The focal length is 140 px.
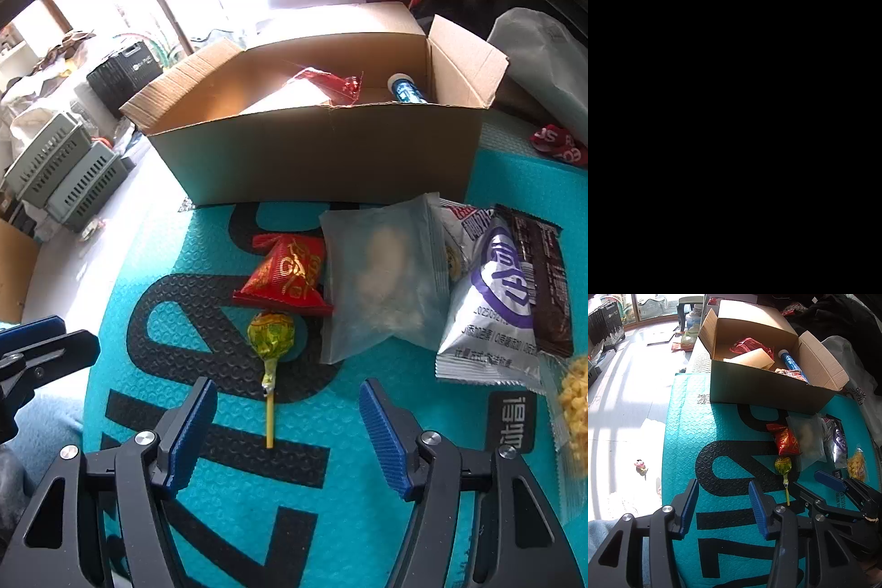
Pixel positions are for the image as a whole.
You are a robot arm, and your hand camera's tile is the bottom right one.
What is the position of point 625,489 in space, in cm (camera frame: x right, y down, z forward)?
(-51.8, 22.6, 47.8)

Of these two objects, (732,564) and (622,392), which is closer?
(732,564)

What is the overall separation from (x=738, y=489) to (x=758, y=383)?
0.156 m

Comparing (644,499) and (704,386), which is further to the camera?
(644,499)

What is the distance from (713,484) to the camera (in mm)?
180

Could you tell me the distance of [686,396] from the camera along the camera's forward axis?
0.753 feet

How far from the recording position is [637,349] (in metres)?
0.861

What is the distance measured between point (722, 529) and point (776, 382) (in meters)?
0.221

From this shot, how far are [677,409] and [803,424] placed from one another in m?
0.216

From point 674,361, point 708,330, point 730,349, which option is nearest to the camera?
point 708,330

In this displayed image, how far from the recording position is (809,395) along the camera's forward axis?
0.208m

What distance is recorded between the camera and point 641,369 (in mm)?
758

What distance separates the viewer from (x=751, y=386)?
0.199m

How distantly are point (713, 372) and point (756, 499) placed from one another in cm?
16.6

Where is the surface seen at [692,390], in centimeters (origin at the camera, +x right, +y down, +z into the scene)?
(-7.7, -9.4, 23.8)

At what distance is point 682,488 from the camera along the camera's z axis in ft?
0.561

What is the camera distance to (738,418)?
0.754 feet

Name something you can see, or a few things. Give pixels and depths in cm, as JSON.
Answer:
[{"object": "small pink toy", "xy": [640, 464], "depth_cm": 52.4}, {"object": "box", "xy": [768, 384], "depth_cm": 19.2}, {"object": "lollipop", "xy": [783, 466], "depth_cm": 19.1}, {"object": "blue tube", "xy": [791, 362], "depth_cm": 29.8}]
